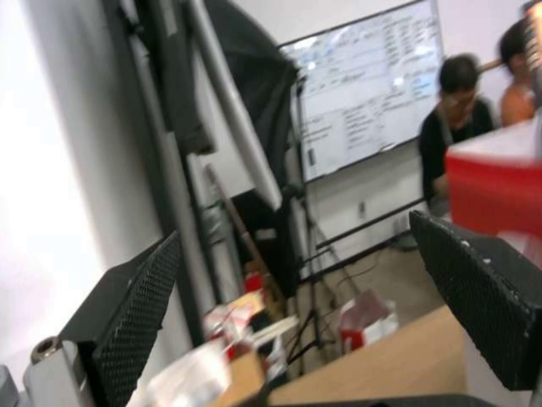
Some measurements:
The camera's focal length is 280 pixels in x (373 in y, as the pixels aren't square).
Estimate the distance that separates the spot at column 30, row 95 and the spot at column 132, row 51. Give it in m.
0.21
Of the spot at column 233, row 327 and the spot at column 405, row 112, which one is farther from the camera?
spot at column 405, row 112
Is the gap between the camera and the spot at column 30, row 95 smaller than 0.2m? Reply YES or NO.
NO
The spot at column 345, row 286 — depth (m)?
2.42
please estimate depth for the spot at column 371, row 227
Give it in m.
2.80
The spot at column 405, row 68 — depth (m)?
2.48
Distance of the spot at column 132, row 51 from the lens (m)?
0.59
